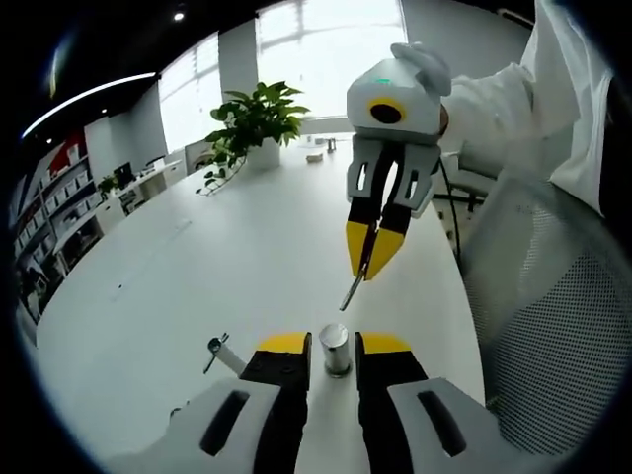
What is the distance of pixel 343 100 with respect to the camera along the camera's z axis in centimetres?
195.3

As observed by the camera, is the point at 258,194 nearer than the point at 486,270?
No

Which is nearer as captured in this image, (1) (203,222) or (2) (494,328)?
(2) (494,328)

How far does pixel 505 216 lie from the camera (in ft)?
0.66

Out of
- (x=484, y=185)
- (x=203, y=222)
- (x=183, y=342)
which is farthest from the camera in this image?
(x=484, y=185)

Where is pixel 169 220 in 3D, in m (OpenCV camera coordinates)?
(-0.474, -0.061, 0.483)

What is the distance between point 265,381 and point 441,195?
254.9cm

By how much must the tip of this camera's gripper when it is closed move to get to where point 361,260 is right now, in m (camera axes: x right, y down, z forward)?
(0.024, -0.043, 0.060)

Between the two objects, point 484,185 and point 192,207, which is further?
point 484,185

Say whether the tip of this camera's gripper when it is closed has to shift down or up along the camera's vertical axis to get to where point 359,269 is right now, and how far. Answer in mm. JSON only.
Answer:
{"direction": "up", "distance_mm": 35}

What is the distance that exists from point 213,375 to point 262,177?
0.66 metres

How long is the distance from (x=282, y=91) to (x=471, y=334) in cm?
89.8

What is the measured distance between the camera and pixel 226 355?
5.08 inches

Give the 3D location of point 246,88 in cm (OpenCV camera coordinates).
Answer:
(-105.7, -194.5, 197.5)

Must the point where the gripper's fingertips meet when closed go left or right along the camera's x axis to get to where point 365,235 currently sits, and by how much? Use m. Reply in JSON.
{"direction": "right", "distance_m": 0.027}

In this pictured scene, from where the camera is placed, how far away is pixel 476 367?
14.0cm

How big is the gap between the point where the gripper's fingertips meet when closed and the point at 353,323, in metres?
0.10

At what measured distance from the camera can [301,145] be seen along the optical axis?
1.21 m

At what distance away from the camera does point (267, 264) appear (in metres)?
0.30

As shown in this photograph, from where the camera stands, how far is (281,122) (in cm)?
69.5

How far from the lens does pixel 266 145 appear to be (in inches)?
27.54

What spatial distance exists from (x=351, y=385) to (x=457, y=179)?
1739mm

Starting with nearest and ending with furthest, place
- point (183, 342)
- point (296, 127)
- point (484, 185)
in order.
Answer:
point (183, 342) → point (296, 127) → point (484, 185)

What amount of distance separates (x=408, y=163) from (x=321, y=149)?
0.97 metres

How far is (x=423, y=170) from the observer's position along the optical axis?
155 mm

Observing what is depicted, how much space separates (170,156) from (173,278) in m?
4.18

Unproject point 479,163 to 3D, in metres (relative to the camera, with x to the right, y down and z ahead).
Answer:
(1.383, -0.718, 1.465)
